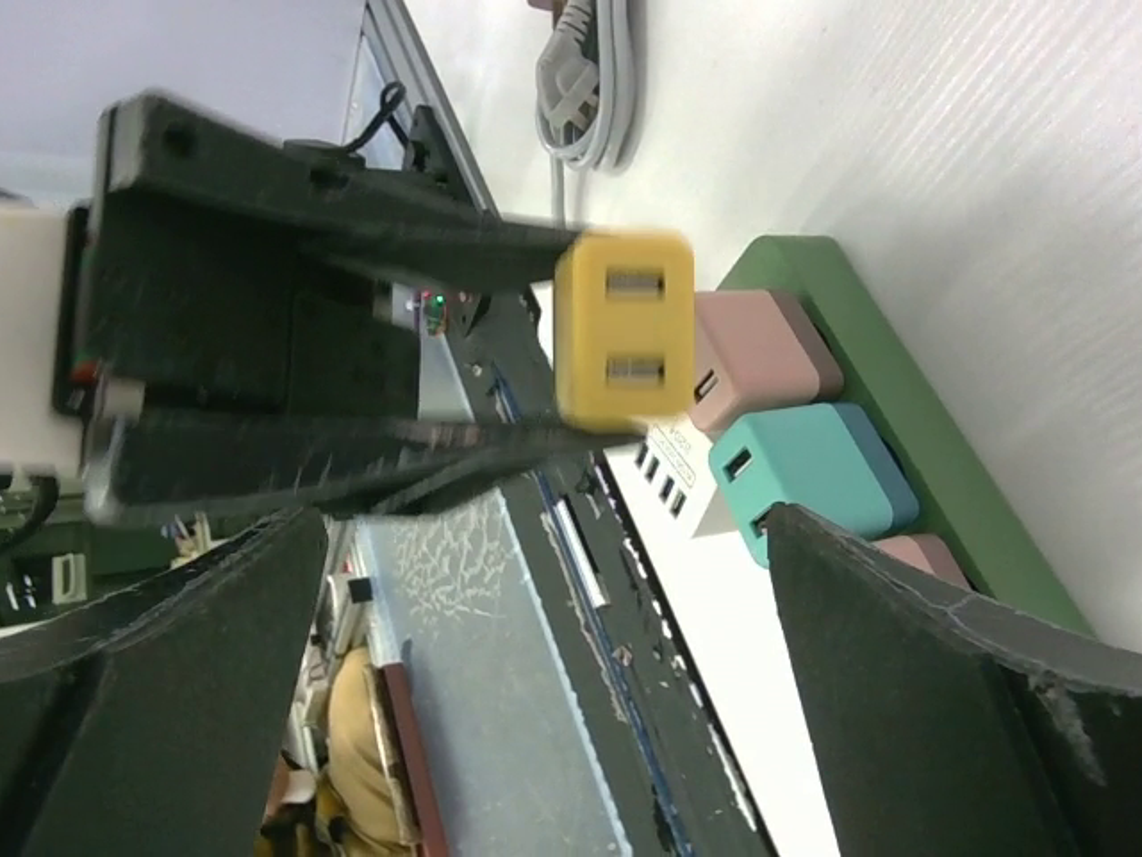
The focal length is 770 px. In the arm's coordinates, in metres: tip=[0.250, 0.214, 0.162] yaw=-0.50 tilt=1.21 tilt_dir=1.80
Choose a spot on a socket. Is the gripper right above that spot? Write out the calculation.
Socket: pixel (766, 365)
Going straight down, the gripper lands at: (1007, 457)
Error right in the image ≈ -0.037 m
Error up in the image ≈ 0.026 m
Image right, in the arm's axes = (cos(yaw), sin(yaw)) = (cos(-0.50), sin(-0.50)) = (0.878, -0.479)
Image up, in the arm's axes = (-sin(yaw), cos(yaw)) = (0.479, 0.878)
Move = error right × image right + error up × image up = -0.037 × (0.878, -0.479) + 0.026 × (0.479, 0.878) = (-0.020, 0.041) m
Goal = tip + move = (0.250, 0.214) + (-0.020, 0.041) = (0.230, 0.255) m
Distance to move = √((-0.020)² + 0.041²) = 0.046 m
Lined up (within 0.02 m)? 0.046 ≥ 0.02, so no
